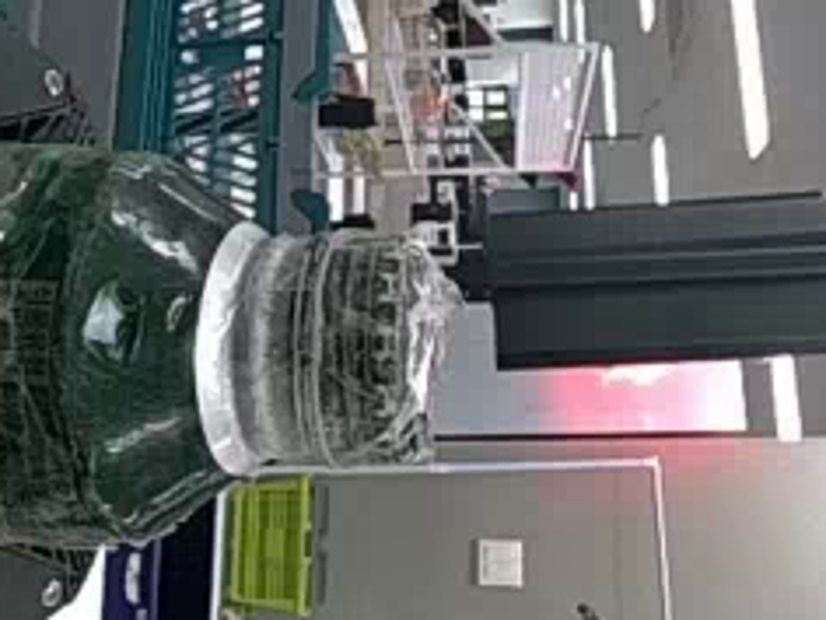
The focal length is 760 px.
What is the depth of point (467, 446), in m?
2.234
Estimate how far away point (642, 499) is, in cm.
211.3
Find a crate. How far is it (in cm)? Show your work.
Pixel: (267, 506)
Edge pixels: (271, 481), (271, 607)
Size in the image = 607 - 481 = 126 px
Actual size ≈ 30.8 cm
Distance from the camera = focal length · actual size / size in the image = 760 · 30.8 / 126 = 185.8 cm
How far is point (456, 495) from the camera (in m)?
2.188
